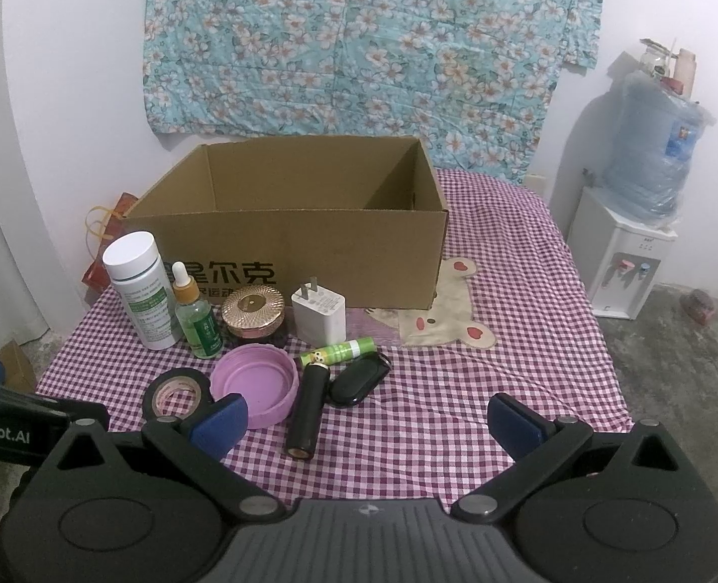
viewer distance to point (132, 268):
0.260 m
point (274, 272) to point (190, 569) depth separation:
0.302 m
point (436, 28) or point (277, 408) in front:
point (277, 408)
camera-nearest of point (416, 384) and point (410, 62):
point (416, 384)
